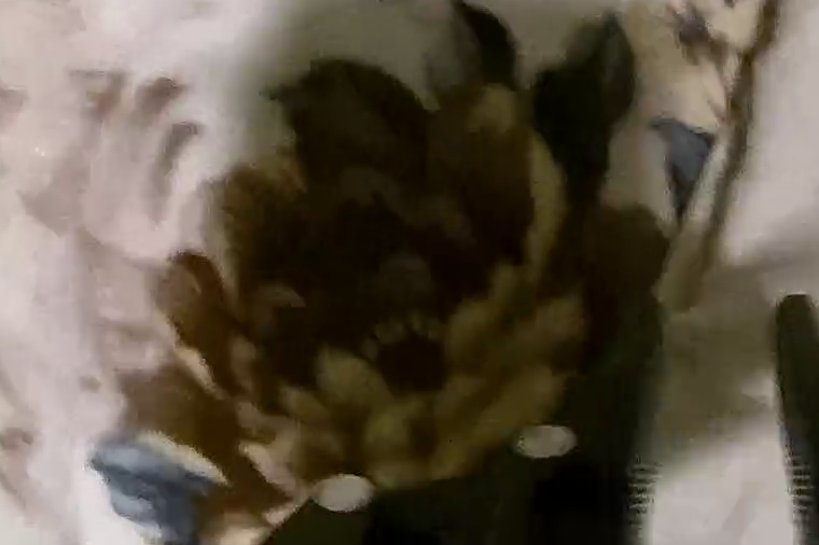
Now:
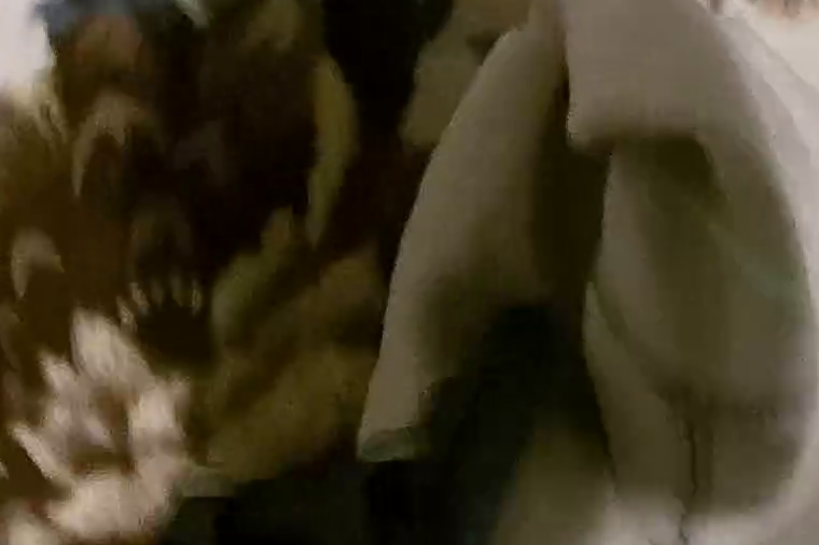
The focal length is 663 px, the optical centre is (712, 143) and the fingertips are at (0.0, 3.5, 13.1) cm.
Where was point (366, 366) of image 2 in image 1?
[572, 383]
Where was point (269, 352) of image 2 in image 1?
[494, 374]
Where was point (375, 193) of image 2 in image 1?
[580, 247]
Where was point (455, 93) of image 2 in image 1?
[641, 166]
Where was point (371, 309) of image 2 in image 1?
[576, 340]
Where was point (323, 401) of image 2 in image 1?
[534, 411]
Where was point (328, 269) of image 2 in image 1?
[542, 308]
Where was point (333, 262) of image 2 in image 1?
[547, 302]
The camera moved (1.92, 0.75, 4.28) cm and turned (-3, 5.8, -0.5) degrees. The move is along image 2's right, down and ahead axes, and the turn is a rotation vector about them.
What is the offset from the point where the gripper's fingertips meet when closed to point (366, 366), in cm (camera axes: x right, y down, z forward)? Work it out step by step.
Match in image 1: (572, 383)
Lens distortion: too large to triangulate
Estimated depth ≈ 12.4 cm
Right of the camera ≈ -7.5 cm
Down from the camera ≈ 4.9 cm
From the fingertips = (right, down, depth) - fingertips = (-7.5, 4.9, 12.4) - (0.0, 3.5, 13.1) = (-7.5, 1.4, -0.7) cm
Is that point where the fingertips would close? no
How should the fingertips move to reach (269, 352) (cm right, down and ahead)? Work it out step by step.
Match in image 1: (494, 374)
Lens distortion: too large to triangulate
Estimated depth ≈ 11.1 cm
Right of the camera ≈ -9.3 cm
Down from the camera ≈ 4.4 cm
From the fingertips = (right, down, depth) - fingertips = (-9.3, 4.4, 11.1) - (0.0, 3.5, 13.1) = (-9.3, 0.9, -2.0) cm
Is that point where the fingertips would close? no
